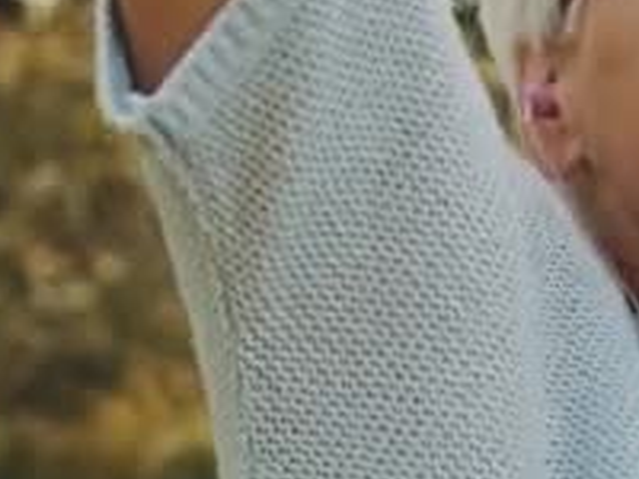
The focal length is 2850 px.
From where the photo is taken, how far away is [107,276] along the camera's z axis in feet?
19.7

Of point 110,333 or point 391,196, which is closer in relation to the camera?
point 391,196

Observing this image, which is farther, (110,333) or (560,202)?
(110,333)

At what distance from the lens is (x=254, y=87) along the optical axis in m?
1.21

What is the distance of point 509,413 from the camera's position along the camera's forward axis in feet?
4.21

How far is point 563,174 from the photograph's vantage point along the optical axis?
151 centimetres

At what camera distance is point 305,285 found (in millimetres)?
1245

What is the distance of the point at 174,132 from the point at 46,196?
5031 millimetres

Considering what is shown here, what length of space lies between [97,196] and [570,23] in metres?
4.85

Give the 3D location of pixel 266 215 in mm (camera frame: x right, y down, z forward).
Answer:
(-23, -10, 1234)

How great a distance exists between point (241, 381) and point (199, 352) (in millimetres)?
65

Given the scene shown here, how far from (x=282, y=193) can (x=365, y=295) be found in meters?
0.06

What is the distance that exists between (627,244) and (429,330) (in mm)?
236

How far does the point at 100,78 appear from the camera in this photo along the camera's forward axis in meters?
1.24

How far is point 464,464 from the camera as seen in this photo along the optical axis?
1.27m

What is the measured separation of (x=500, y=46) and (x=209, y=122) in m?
0.37

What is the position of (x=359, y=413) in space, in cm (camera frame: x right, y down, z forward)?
(2, 8, 126)

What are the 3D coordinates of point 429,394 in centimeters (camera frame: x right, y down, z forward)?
(5, 7, 127)

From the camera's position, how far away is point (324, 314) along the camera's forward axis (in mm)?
1252

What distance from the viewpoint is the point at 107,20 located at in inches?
48.9
